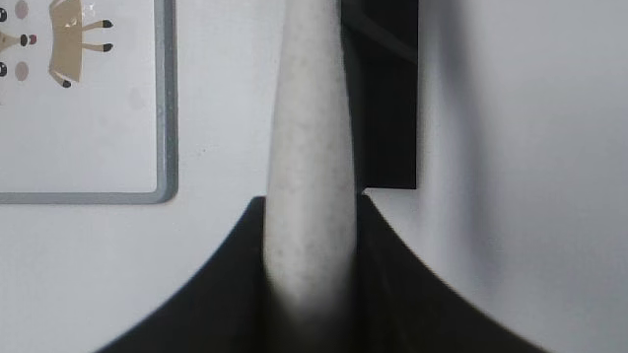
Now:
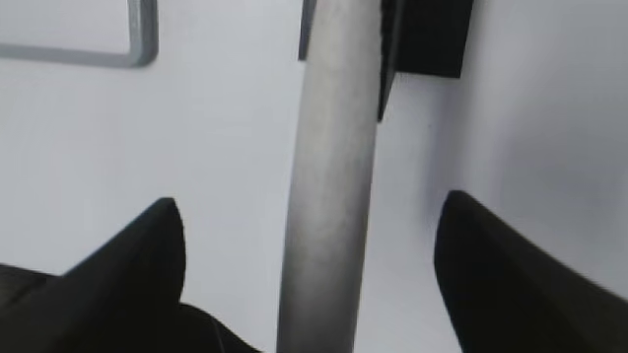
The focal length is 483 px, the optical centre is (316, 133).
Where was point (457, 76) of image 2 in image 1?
[420, 187]
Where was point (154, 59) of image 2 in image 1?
[175, 195]
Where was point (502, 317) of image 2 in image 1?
on the gripper
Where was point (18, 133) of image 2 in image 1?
[55, 269]
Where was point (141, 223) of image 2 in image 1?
on the gripper
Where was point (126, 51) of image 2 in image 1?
[153, 188]
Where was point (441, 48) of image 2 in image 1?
[403, 166]
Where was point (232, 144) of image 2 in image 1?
hidden
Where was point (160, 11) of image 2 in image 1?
[180, 156]
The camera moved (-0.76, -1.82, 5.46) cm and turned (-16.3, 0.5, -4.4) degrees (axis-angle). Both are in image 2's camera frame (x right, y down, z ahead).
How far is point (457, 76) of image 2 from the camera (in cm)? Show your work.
Match in image 1: (420, 187)
Lens distortion: small
Without the rotation = (420, 187) rotated by (16.3, -0.5, 4.4) degrees = (417, 56)
Shift in x = 417 − 457 = -40 px
Pixels from centre = 417 − 316 = 101 px
Depth = (focal length × move right − pixels from centre × move ahead) / shift = (483 × (-0.76) − 101 × 5.46) / (-40) = (-367.08 − 551.46) / (-40) = -918.54 / (-40) = 23.0 cm
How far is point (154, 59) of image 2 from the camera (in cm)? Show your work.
Match in image 1: (175, 195)
Lens distortion: small
Without the rotation = (175, 195) rotated by (16.3, -0.5, 4.4) degrees = (170, 45)
Shift in x = 170 − 154 = 16 px
Pixels from centre = 170 − 316 = -146 px
Depth = (focal length × move right − pixels from centre × move ahead) / shift = (483 × (-0.76) − (-146) × 5.46) / 16 = (-367.08 − (-797.16)) / 16 = 430.08 / 16 = 26.9 cm
